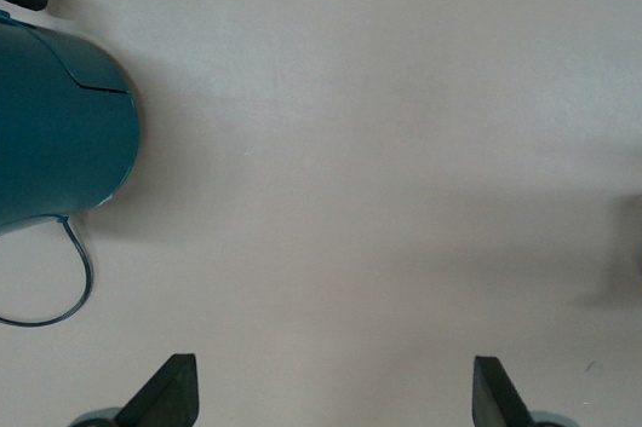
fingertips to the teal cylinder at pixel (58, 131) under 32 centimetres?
no
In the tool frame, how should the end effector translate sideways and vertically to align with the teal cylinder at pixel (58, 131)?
left: 27.9 centimetres; up: 11.2 centimetres
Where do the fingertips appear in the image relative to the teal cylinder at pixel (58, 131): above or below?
below
